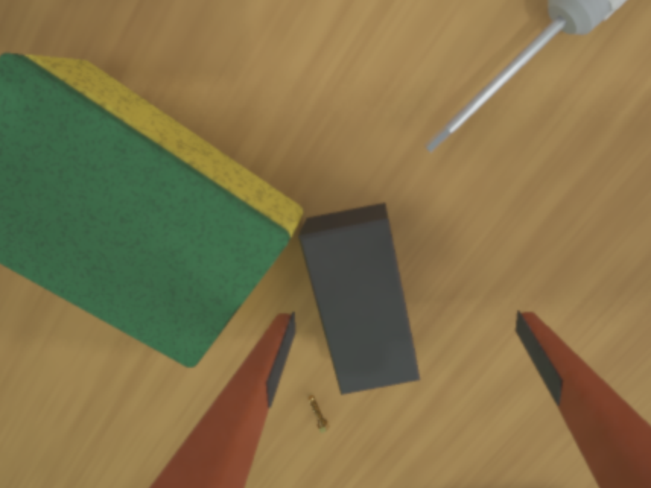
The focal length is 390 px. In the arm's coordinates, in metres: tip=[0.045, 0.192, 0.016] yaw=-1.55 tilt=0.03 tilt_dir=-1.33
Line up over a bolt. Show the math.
Bolt: pixel (321, 420)
Spot straight below the gripper: (401, 292)
Error right in the image ≈ -0.035 m
Error up in the image ≈ -0.060 m
Image right, in the arm's axes = (cos(yaw), sin(yaw)) = (cos(-1.55), sin(-1.55)) = (0.021, -1.000)
Image up, in the arm's axes = (-sin(yaw), cos(yaw)) = (1.000, 0.021)
Move = error right * image right + error up * image up = -0.035 * (0.021, -1.000) + (-0.060) * (1.000, 0.021) = (-0.061, 0.034) m
Goal = tip + move = (0.045, 0.192) + (-0.061, 0.034) = (-0.016, 0.226) m
Length of the move = sqrt((-0.061)^2 + 0.034^2) = 0.070 m
Lined up already (within 0.02 m)? 0.070 >= 0.02, so no
